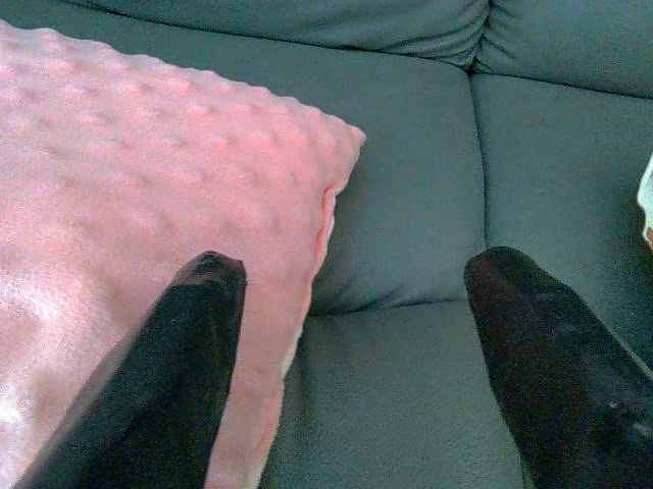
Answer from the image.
How far does the camera sit from the bare seat at (408, 398)?
Options: 121 mm | 257 mm | 375 mm | 176 mm
-> 176 mm
the depth at the spot at (452, 468)?
Options: 157 mm | 256 mm
-> 157 mm
Quick one: depth of the spot at (150, 23)?
Options: 93 mm | 185 mm | 367 mm
-> 367 mm
I'd like to know the distance between the spot at (336, 224) and the bare seat at (408, 398).
Options: 192 mm | 362 mm | 101 mm
-> 101 mm
